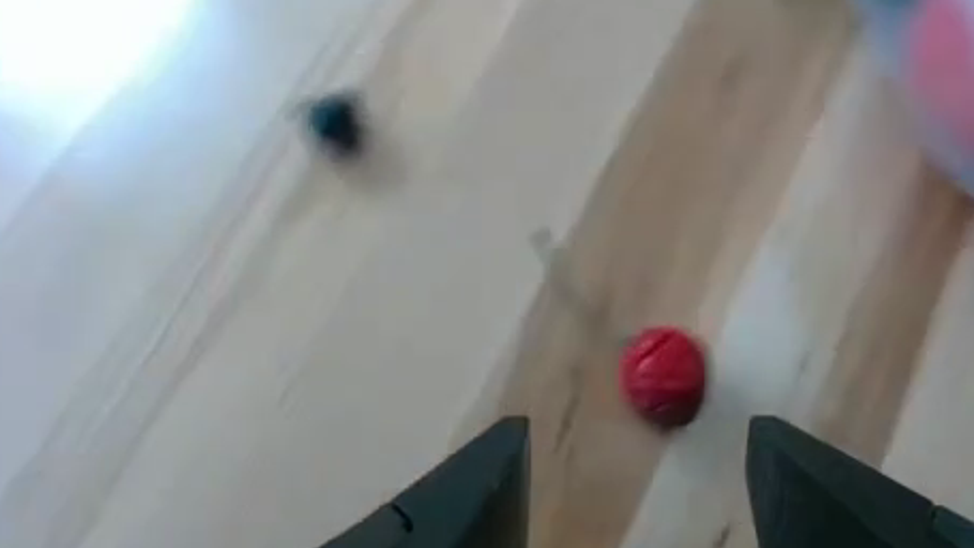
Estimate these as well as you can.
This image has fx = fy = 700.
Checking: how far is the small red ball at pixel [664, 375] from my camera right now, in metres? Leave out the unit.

0.149

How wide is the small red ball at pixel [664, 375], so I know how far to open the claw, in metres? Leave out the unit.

0.019

